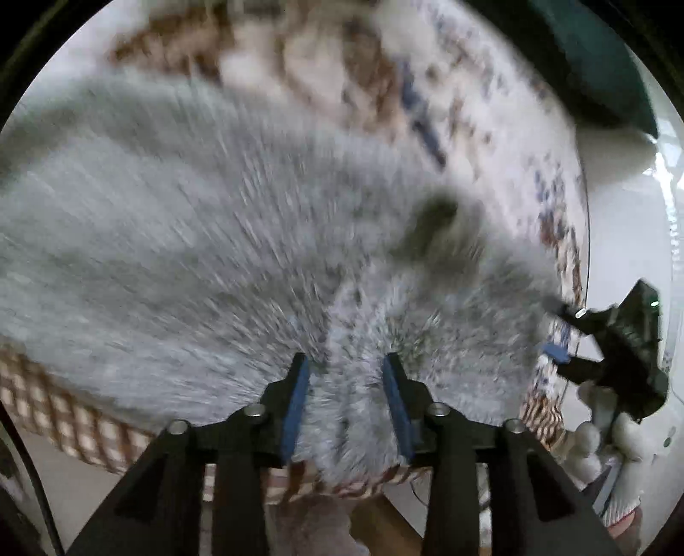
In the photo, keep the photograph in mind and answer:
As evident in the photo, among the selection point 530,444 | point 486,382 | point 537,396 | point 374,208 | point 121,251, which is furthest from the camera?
point 537,396

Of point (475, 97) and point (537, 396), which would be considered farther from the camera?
point (537, 396)

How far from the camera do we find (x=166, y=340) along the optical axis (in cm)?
12.8

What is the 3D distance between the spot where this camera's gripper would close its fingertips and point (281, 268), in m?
0.063

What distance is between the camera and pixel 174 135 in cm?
11.3

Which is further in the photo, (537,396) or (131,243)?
(537,396)

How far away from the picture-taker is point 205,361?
0.138 m

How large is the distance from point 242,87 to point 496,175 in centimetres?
31.2

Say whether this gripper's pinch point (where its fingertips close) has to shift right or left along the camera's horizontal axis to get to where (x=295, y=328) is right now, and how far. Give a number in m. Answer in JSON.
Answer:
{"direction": "left", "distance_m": 0.030}

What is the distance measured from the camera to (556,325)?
387 millimetres

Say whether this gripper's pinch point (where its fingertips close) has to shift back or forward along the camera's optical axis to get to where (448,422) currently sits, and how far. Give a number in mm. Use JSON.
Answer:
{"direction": "back", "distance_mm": 62}

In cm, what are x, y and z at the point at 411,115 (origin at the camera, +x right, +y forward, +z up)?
(7.0, 22.0, 18.2)

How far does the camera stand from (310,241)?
15.4 cm

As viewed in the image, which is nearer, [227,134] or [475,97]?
[227,134]

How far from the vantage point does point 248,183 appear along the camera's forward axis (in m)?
0.134

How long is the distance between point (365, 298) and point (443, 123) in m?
0.228

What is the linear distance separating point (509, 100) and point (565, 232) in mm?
289

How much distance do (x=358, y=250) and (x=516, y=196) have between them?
0.296m

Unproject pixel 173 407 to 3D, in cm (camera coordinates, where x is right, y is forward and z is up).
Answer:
(-11.0, 13.0, -7.5)

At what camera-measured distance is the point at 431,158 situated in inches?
9.09

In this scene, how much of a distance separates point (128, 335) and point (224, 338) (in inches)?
2.56

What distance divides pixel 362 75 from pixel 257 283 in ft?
0.752

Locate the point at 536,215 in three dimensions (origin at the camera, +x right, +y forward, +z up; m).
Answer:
(0.314, 0.327, 0.123)

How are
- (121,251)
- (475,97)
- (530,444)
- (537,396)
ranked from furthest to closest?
(537,396), (475,97), (121,251), (530,444)

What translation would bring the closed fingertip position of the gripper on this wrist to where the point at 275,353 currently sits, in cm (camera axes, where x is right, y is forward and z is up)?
(-4.2, 2.4, -0.4)

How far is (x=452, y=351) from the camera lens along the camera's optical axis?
0.187 meters

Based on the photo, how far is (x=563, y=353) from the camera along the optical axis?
0.215 metres
